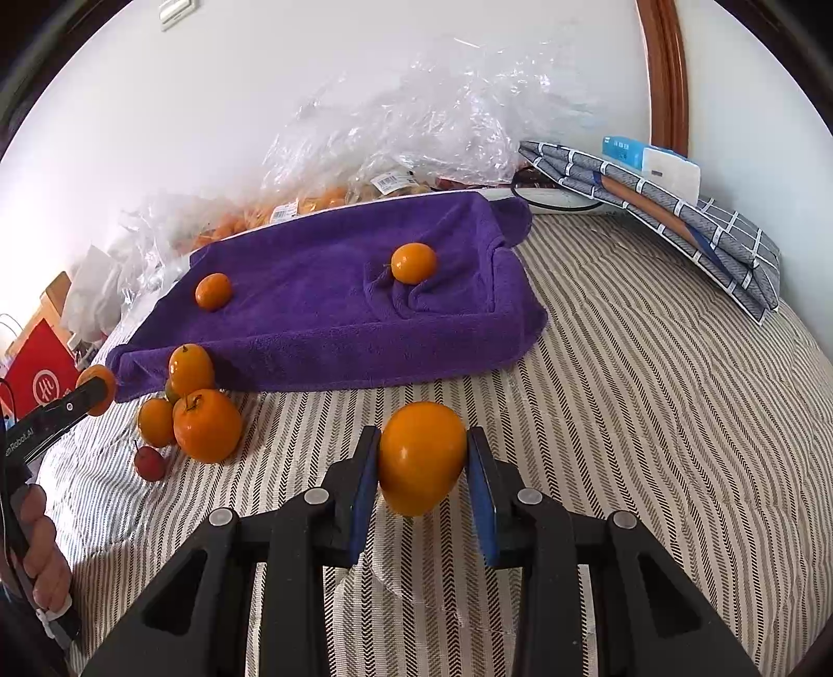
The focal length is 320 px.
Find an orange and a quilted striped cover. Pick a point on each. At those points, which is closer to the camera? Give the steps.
Orange: pixel (423, 445), depth: about 9.7 cm
Quilted striped cover: pixel (649, 400), depth: about 14.0 cm
Compare the depths: 9.7 < 14.0
Closer to the camera: orange
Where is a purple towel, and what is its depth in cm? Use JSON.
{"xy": [319, 313], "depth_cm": 22.9}
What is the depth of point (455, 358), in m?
0.160
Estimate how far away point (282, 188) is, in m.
0.408
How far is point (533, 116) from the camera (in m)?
0.238
